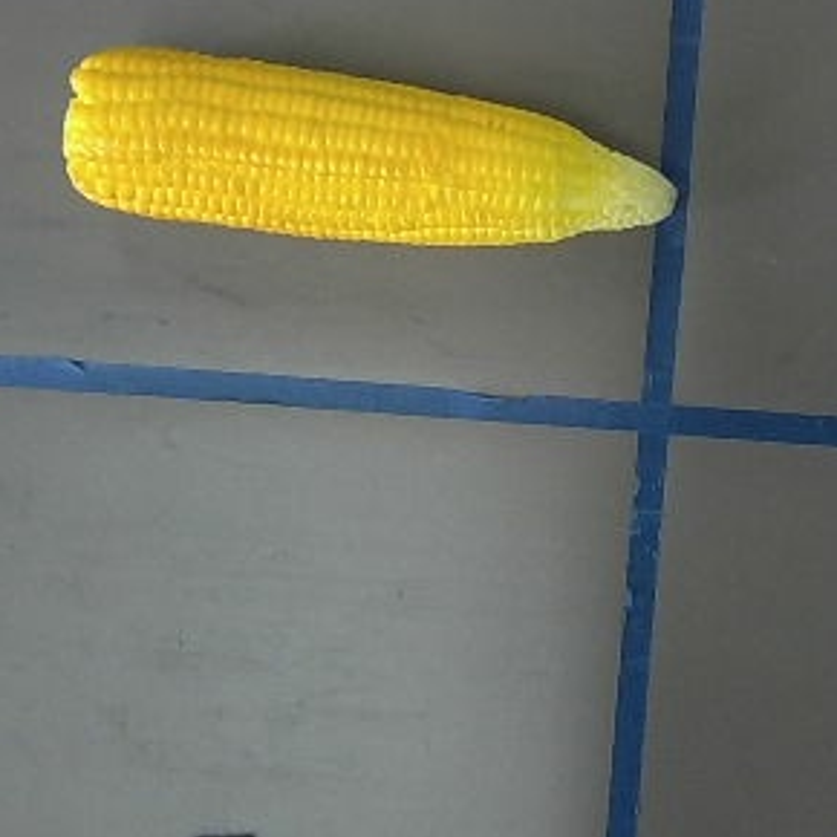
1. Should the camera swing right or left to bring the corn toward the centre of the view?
left
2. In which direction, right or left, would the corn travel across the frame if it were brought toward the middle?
right
